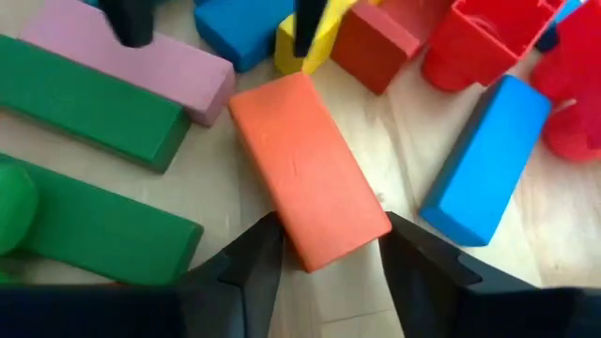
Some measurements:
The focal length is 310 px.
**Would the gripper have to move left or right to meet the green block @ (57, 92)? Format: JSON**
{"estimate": "left"}

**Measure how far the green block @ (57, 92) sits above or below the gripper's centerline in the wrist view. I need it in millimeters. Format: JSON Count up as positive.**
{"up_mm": 44}

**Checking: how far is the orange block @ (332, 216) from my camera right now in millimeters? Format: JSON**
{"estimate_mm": 90}

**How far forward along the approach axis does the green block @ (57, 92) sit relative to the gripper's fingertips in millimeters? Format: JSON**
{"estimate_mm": 13}

